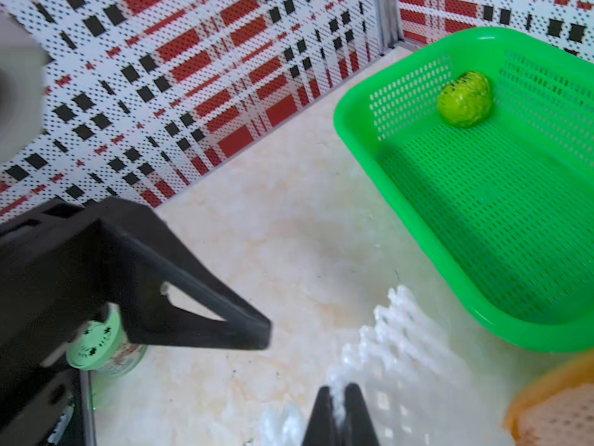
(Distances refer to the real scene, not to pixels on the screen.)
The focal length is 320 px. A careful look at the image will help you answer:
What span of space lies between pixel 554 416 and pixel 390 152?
0.354 meters

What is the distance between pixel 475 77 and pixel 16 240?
19.15 inches

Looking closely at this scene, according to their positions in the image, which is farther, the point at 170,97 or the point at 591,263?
the point at 170,97

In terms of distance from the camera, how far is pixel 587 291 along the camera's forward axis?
11.15 inches

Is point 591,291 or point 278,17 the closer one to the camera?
point 591,291

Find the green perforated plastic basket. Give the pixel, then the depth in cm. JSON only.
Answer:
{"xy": [563, 194], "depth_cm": 34.2}

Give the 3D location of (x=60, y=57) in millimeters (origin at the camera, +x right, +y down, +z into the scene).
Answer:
(-327, -216, 489)

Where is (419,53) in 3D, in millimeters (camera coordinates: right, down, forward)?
(173, -221, 434)

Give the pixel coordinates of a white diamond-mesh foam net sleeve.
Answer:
(404, 372)

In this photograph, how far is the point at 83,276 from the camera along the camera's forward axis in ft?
0.453

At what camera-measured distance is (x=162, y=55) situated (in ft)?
1.777

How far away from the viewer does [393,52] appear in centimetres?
62.9

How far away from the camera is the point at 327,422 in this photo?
0.079m

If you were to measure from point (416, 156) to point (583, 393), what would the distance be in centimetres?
32.0

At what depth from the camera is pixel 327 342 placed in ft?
1.158

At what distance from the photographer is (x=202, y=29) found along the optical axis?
54.6 cm

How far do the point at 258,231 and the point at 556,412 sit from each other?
1.261 ft

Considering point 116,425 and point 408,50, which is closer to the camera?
point 116,425

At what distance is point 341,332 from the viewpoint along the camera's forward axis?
354 mm
